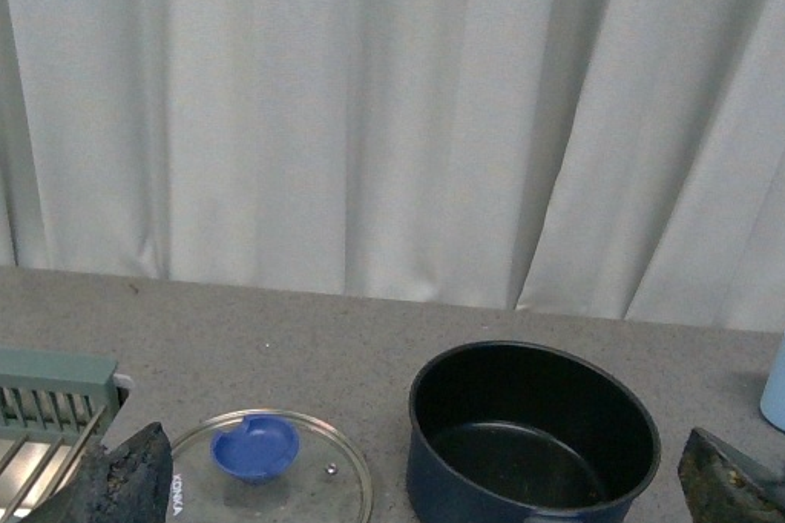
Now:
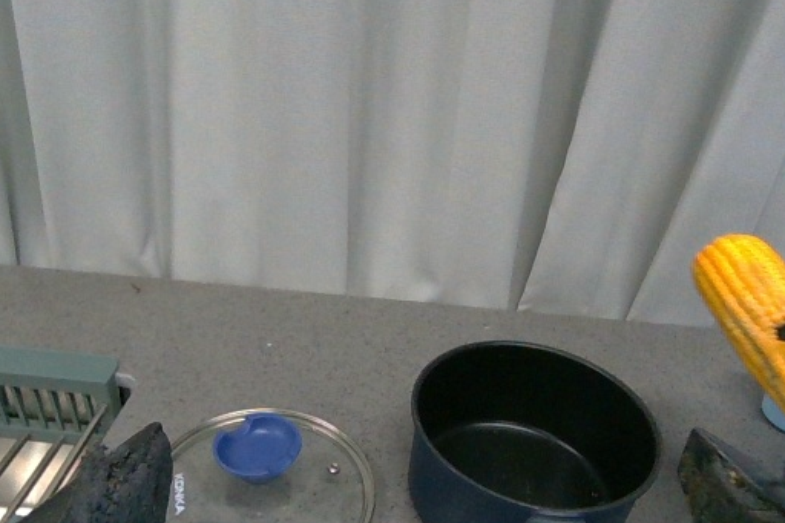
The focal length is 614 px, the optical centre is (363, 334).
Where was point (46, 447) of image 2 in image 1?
[45, 447]
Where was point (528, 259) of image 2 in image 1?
[526, 259]
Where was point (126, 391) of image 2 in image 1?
[124, 392]
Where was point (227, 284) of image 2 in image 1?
[225, 285]
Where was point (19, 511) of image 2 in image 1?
[17, 512]
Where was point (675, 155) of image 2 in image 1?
[672, 155]
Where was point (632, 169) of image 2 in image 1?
[630, 169]
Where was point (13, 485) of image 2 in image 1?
[11, 486]
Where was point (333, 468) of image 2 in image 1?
[331, 468]
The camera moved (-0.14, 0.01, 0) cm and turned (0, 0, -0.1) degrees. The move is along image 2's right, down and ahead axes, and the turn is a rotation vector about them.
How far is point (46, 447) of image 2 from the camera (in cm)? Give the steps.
Match in image 1: (45, 447)
Lens distortion: small
Without the rotation = (45, 447) rotated by (0, 0, 0.1) degrees = (45, 446)
Shift in x = 45 − 46 = -1 px, too small to triangulate
Estimated depth ≈ 56.9 cm
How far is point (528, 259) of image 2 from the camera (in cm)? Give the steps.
Match in image 1: (526, 259)
Lens distortion: small
Without the rotation = (526, 259) rotated by (0, 0, 0.1) degrees = (526, 259)
Shift in x = 526 − 528 = -2 px, too small to triangulate
Estimated depth ≈ 67.9 cm
